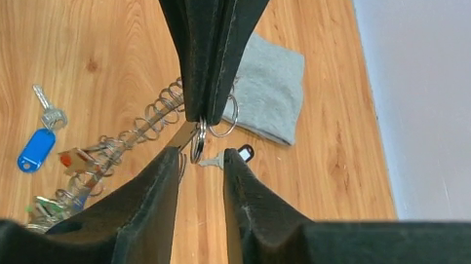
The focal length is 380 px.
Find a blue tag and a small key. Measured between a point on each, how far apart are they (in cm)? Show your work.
Blue tag: at (36, 151), depth ≈ 37.4 cm
Small key: at (54, 119), depth ≈ 39.8 cm
Gap in the image plane ≈ 3.2 cm
Depth gap = 39.8 - 37.4 = 2.4 cm
Straight-line distance = √(gap in the image plane² + depth gap²) = √(3.2² + 2.4²) = 4.0 cm
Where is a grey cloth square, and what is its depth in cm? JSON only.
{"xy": [268, 86], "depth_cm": 56.4}
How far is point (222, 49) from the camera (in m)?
0.135
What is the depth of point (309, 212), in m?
0.581
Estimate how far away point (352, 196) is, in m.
0.656
